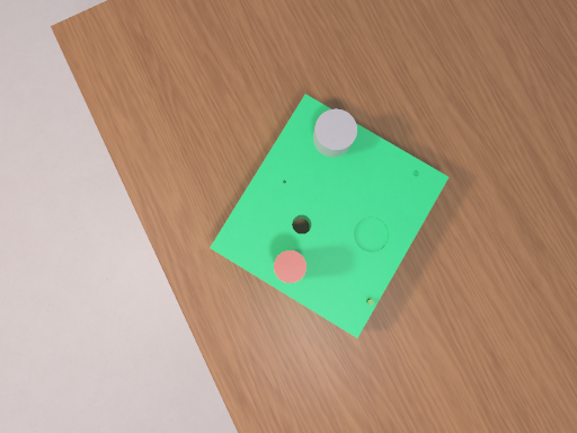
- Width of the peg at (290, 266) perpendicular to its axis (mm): 33
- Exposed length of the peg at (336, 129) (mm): 30
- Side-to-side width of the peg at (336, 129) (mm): 48
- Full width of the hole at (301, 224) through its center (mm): 23
